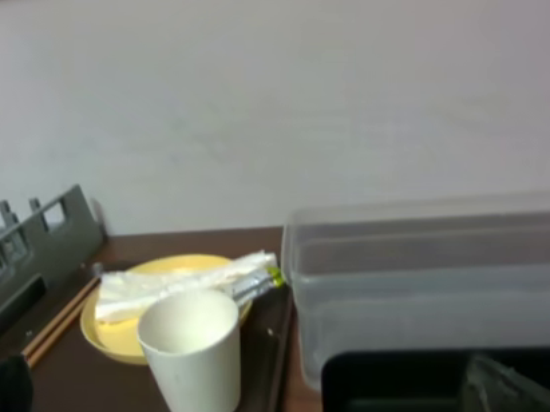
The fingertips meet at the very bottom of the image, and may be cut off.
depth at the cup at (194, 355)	28.2 centimeters
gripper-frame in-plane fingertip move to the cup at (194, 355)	Left 3.0 centimeters, down 11.8 centimeters
